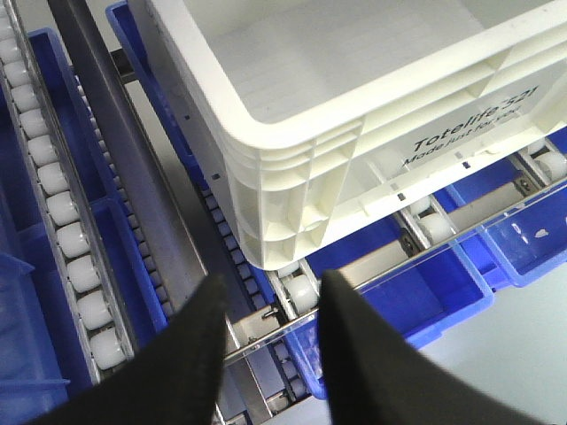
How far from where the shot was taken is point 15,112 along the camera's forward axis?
0.450 metres

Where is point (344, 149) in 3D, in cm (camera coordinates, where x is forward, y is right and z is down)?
(24.6, 4.0, -2.4)

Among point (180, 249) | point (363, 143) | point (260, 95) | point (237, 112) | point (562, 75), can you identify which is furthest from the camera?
point (260, 95)

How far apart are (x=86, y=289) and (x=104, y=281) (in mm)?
17

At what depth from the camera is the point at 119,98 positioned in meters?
0.456

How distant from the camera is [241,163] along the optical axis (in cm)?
22.5

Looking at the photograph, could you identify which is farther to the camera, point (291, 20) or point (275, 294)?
point (291, 20)

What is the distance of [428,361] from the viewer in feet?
0.248

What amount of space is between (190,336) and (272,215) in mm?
210

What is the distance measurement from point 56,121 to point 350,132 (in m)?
0.359

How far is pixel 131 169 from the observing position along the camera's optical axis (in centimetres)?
42.4

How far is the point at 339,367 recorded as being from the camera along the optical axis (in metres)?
0.092

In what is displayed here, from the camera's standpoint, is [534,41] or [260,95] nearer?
[534,41]

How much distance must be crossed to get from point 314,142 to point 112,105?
31.2 centimetres

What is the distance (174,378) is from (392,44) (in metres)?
0.491

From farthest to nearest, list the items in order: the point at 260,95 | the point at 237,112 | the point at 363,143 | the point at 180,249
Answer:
the point at 260,95 > the point at 180,249 > the point at 363,143 > the point at 237,112

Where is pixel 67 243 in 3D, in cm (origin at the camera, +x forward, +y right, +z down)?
(39.8, -18.5, 4.7)

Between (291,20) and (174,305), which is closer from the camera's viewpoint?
(174,305)

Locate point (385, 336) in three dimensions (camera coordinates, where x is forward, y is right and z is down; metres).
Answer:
(0.086, 0.022, 0.028)

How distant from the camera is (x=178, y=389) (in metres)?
0.066

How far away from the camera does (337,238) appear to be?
0.367 metres

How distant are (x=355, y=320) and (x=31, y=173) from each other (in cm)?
41.9

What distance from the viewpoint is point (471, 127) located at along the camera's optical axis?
342 mm
